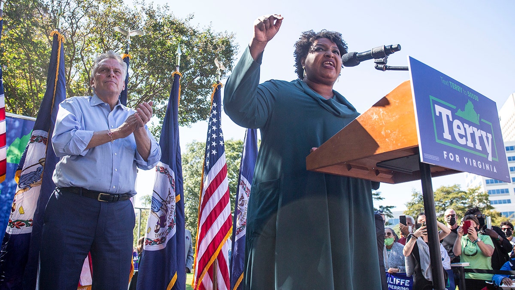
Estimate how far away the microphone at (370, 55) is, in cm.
209.8
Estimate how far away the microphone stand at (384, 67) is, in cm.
206.6
